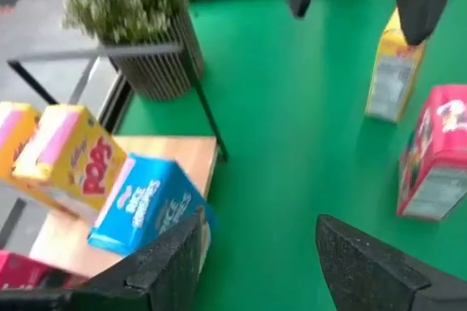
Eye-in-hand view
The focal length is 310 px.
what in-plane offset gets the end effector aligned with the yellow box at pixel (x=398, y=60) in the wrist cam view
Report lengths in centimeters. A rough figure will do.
Right 16 centimetres; up 6 centimetres.
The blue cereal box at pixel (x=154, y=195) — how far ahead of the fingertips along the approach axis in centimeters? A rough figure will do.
Around 9 centimetres.
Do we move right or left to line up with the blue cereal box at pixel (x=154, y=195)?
Left.
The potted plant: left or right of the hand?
Left.
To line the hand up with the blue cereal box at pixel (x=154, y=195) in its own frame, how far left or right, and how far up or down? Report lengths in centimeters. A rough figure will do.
Left 6 centimetres; down 3 centimetres.
